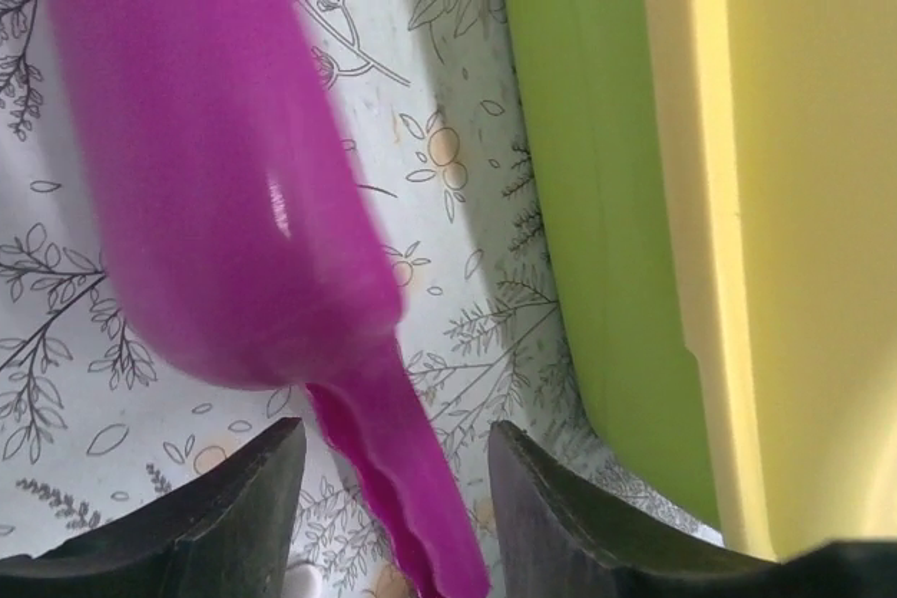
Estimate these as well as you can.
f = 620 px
Prompt: How big is the sideways gap from the hand to the purple scoop, and which way (millimetres)? A rough figure will do.
Response: 32 left

Prompt: How much farther forward along the gripper's pointing direction is the purple scoop than the fingertips (millimetres)? A rough figure will do. Number only.
Response: 18

